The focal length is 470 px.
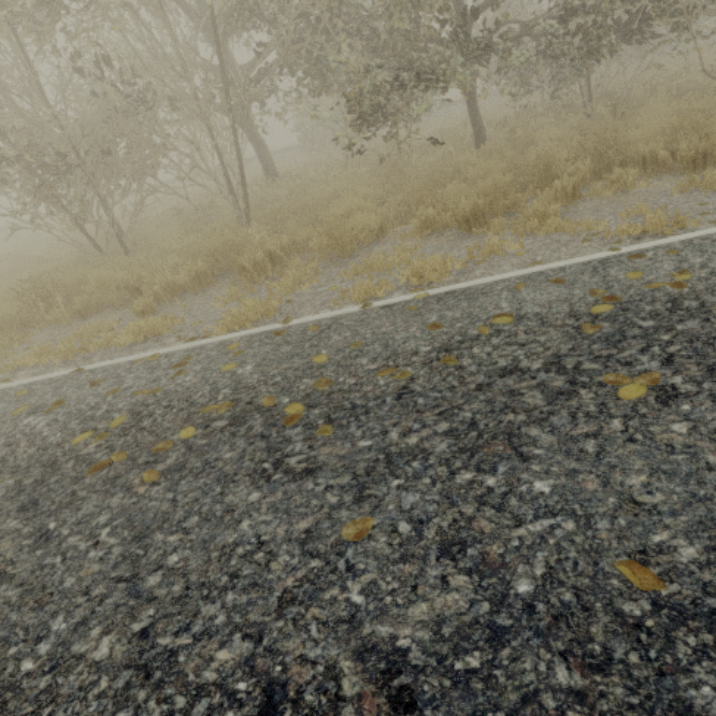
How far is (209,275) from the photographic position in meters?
7.27

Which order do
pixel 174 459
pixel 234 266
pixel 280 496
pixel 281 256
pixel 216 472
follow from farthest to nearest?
pixel 234 266, pixel 281 256, pixel 174 459, pixel 216 472, pixel 280 496

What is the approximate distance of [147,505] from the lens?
103 inches

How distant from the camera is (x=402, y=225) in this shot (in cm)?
812

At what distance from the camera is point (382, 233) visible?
7162 mm

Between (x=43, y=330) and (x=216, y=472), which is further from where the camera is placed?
(x=43, y=330)

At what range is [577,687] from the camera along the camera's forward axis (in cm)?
132

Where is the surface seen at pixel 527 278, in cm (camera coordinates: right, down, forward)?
(148, -70, 398)

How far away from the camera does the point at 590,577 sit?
157 cm

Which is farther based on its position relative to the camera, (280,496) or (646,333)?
(646,333)

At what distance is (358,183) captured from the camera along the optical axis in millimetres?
9953

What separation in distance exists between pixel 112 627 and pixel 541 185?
6.95 metres

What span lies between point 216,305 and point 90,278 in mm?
2440

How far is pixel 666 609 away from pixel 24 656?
2.34 metres

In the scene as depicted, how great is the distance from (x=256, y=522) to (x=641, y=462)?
1.70 metres

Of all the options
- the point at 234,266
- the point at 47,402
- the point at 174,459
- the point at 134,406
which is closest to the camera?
the point at 174,459

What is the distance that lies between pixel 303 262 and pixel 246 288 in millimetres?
1039

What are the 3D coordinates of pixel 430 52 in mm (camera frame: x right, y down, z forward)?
(1399, -5896, 8649)

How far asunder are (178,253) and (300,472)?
26.3ft

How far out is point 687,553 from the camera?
1.53 m

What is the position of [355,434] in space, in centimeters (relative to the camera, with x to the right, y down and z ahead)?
(-1, 41, 263)

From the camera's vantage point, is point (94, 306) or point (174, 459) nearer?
point (174, 459)

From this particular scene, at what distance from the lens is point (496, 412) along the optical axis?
244cm
